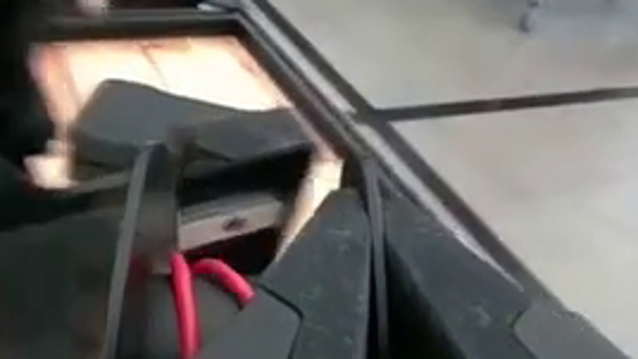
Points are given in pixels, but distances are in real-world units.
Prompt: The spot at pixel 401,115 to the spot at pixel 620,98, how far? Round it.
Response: My estimate is 94 cm.

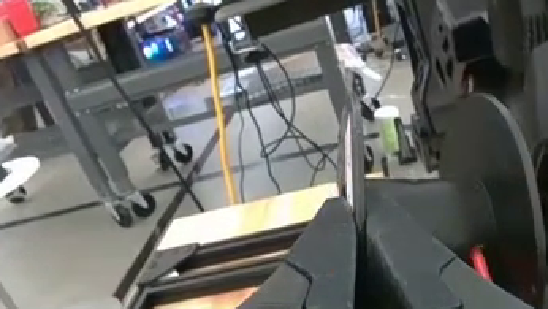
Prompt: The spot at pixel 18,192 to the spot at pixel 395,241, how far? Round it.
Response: My estimate is 396 cm.

